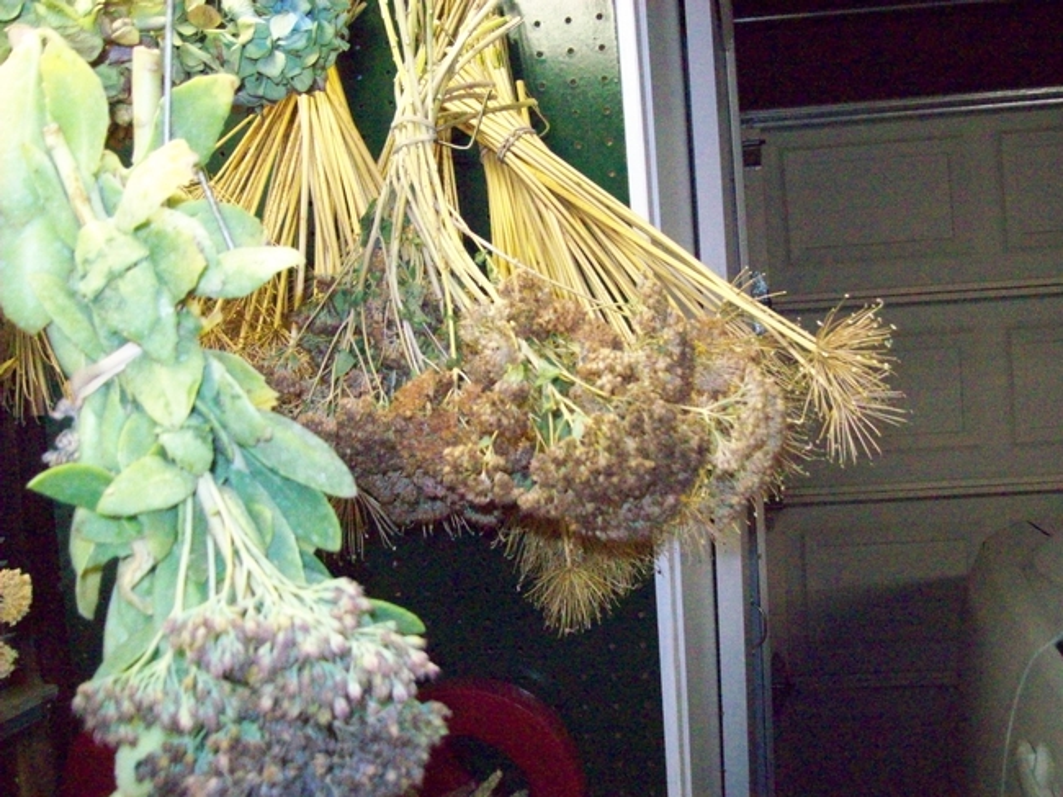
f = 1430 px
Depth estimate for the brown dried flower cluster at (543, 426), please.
886 mm
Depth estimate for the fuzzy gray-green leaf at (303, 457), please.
626 mm
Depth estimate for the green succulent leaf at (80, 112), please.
608 mm
